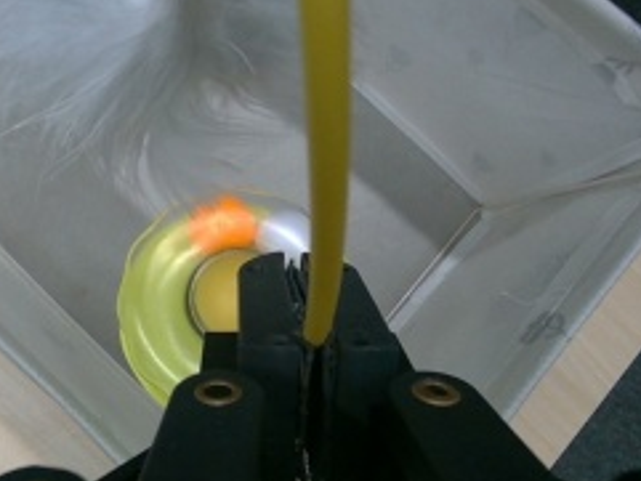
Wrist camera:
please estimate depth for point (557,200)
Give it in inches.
14.3 inches

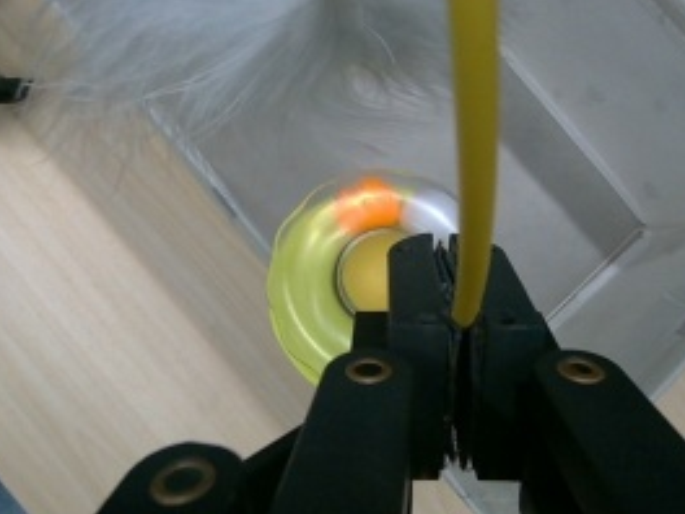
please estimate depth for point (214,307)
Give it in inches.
18.4 inches

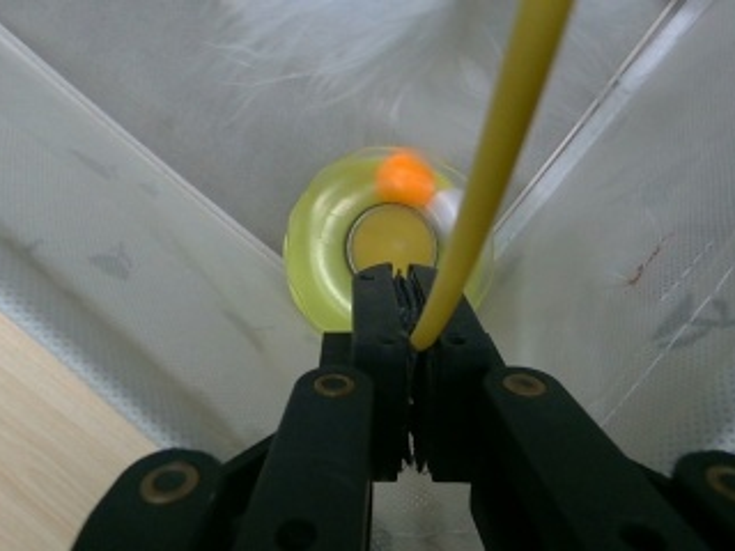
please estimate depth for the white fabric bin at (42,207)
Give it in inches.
5.0 inches

